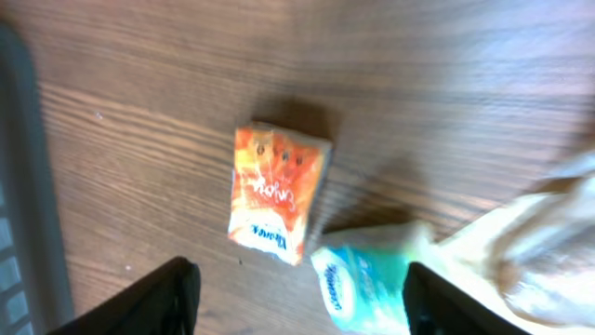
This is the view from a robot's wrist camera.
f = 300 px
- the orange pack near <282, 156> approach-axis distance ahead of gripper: 7.9 centimeters
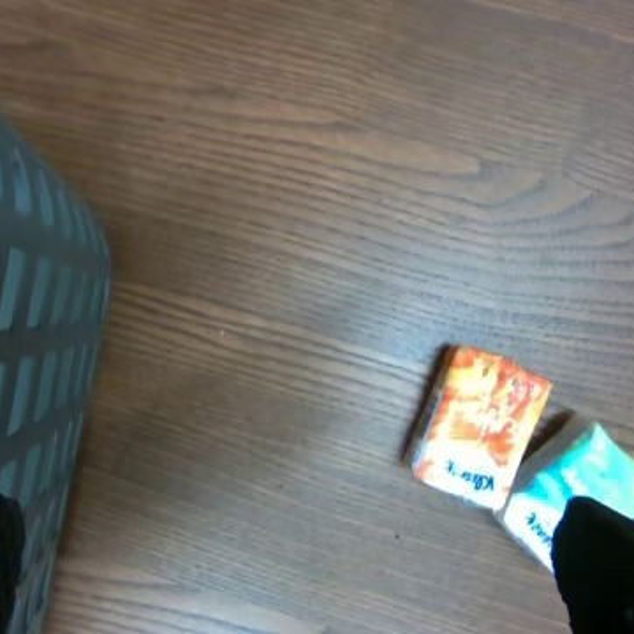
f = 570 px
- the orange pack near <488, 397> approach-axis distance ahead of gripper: 18.4 centimeters
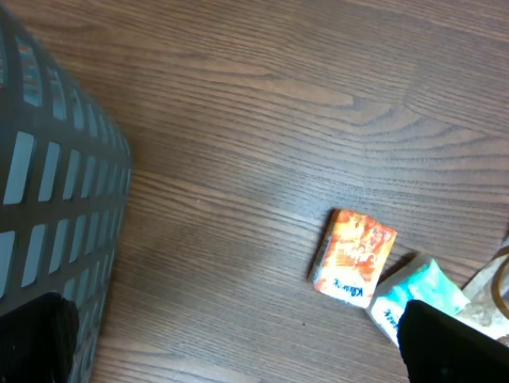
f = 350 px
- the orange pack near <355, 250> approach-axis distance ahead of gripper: 18.0 centimeters
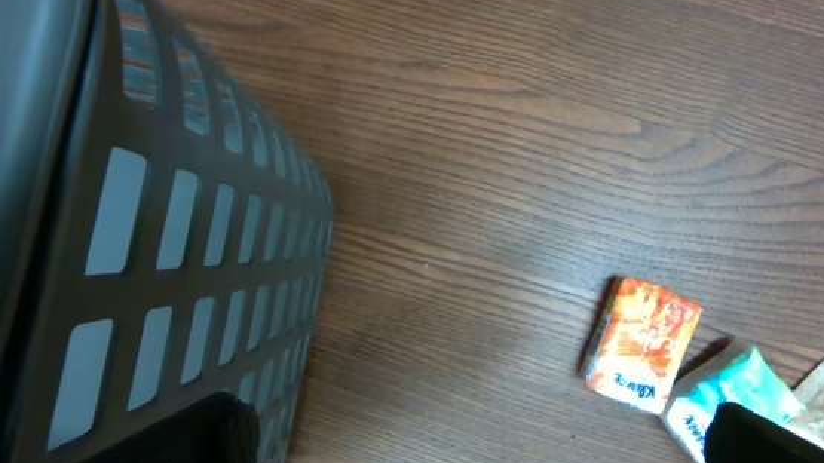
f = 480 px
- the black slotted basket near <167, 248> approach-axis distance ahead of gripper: 3.9 centimeters
